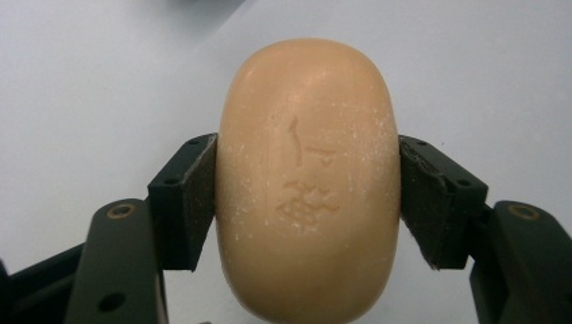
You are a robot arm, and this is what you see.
the peach-coloured soap bar at pixel <308, 178> observed depth = 8.3 cm
distance to the surface at <131, 91> minus distance to the surface at <203, 188> = 13.6 cm
the surface at <261, 87> z-depth = 9.1 cm
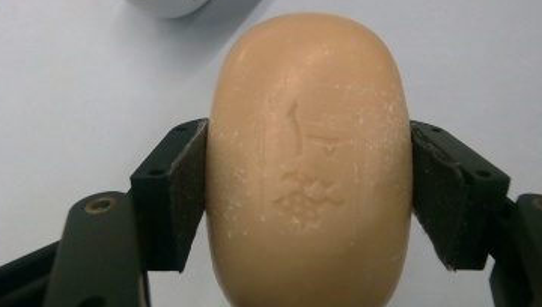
the tan soap bar at pixel <307, 173> observed depth = 8.2 cm
the surface at <405, 21> z-depth = 21.3 cm
